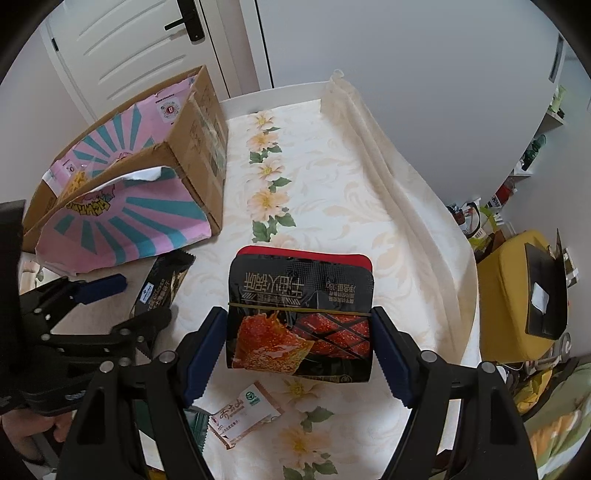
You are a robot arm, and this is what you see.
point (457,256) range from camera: 0.12 m
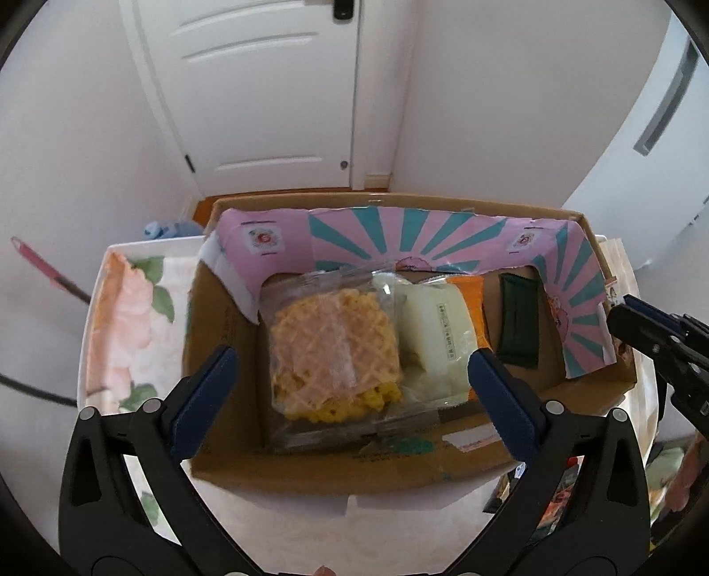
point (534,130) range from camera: 0.28 m
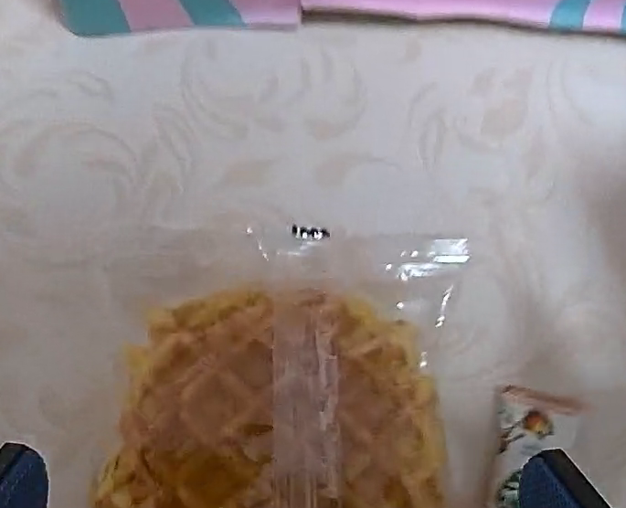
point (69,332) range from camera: 0.14 m
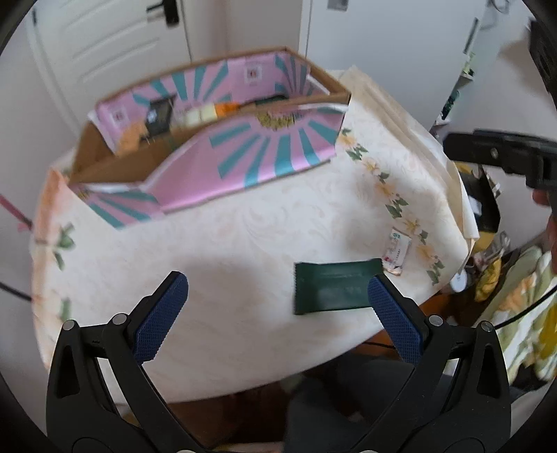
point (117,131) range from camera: 0.25 m
